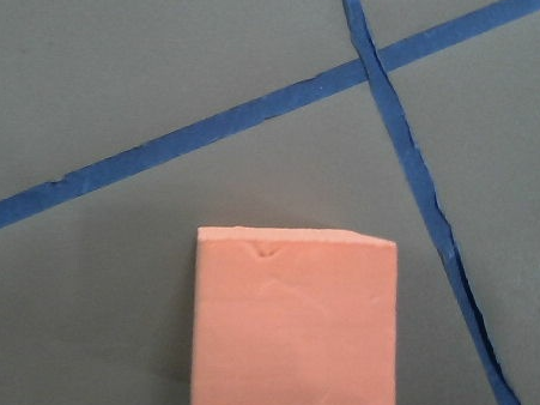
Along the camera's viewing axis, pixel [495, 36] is 23.5 centimetres out.
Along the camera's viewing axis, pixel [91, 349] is 21.6 centimetres out.
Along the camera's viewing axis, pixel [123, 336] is 21.7 centimetres out.
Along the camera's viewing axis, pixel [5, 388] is 21.2 centimetres out.
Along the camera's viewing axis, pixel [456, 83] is 23.3 centimetres out.
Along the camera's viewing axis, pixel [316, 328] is 16.6 centimetres out.
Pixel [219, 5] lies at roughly 22.0 centimetres from the camera.
